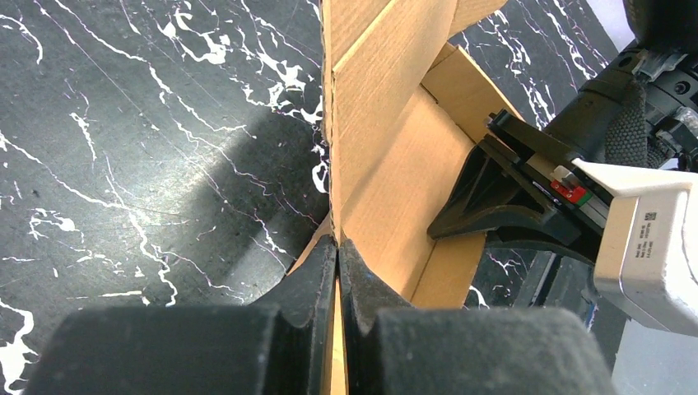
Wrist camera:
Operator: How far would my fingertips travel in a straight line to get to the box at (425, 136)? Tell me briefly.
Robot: The box is 18.5 cm away.
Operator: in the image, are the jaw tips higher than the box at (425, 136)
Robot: No.
